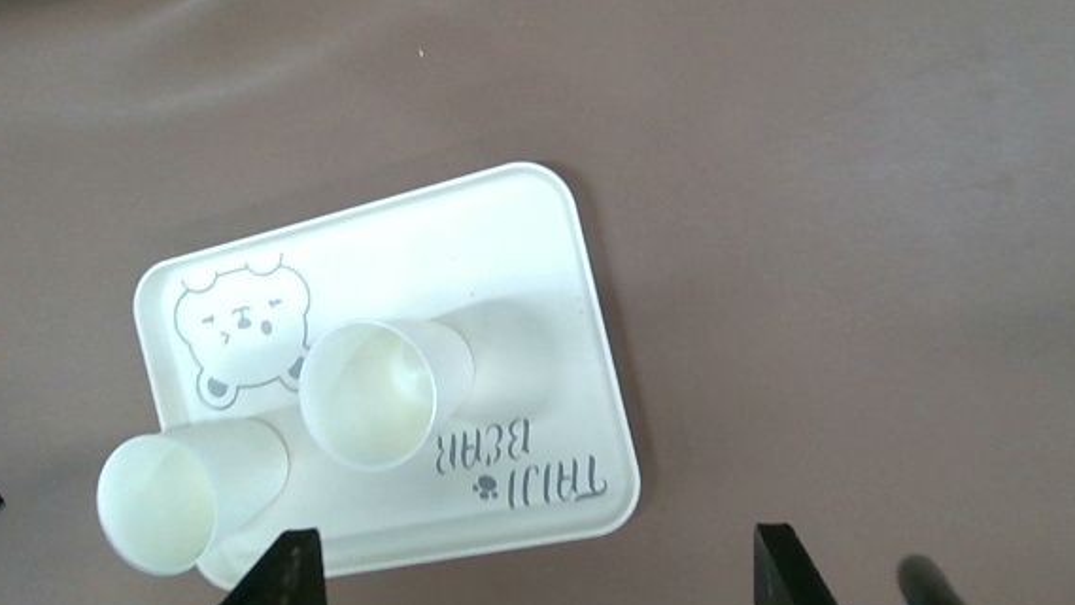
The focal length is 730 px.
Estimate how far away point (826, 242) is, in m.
0.400
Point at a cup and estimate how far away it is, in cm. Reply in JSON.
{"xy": [378, 386], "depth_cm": 44.5}
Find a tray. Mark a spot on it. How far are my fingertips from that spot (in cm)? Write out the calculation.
Where the fingertips would meet: pixel (538, 538), depth ≈ 16.4 cm
Tray: pixel (478, 254), depth ≈ 44.0 cm
Forward = object depth − fingertip depth = 44.0 − 16.4 = 27.6 cm
Right of the fingertips ≈ -5.4 cm
Down from the fingertips ≈ -7.0 cm
Distance = √(forward² + right² + down²) = √(27.6² + (-5.4)² + (-7.0)²) = 29.0 cm
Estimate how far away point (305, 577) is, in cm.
13.9
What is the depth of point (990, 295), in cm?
38.4
